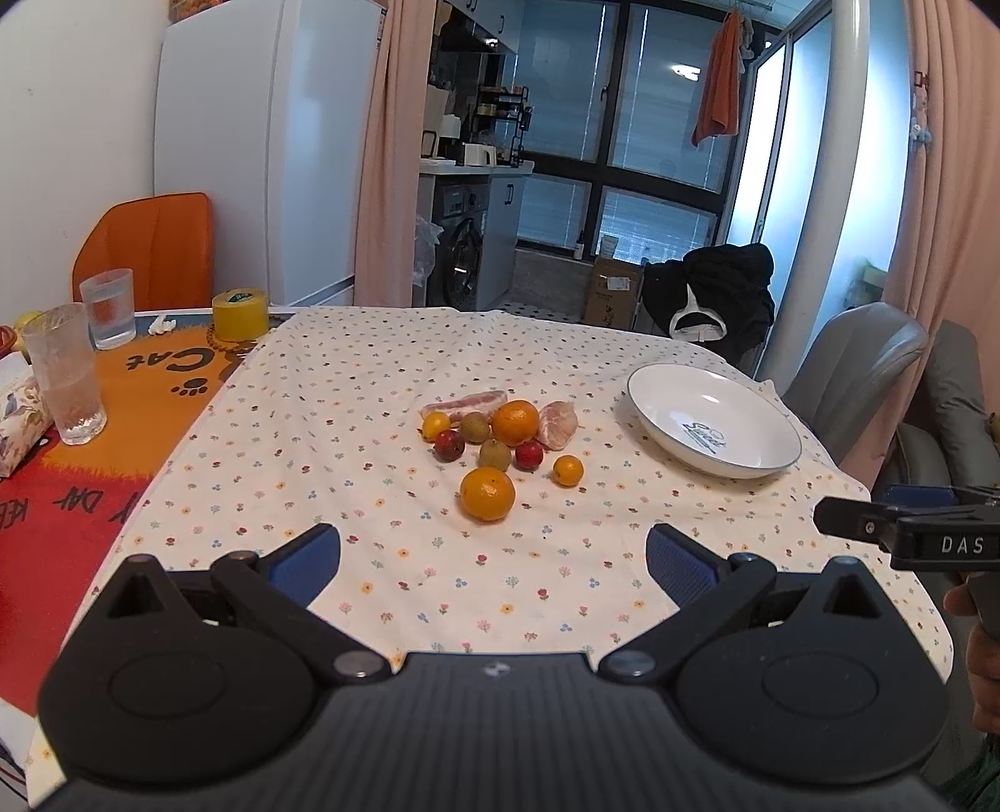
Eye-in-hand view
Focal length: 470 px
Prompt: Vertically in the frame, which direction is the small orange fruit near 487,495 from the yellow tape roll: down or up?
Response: down

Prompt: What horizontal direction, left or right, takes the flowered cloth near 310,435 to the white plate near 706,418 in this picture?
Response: right

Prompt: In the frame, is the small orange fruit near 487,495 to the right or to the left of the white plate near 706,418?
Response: left

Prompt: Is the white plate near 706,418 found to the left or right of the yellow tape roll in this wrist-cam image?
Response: right

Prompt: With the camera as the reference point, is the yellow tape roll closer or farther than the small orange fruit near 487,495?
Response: farther

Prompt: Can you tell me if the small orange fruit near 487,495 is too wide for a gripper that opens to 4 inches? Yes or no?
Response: no

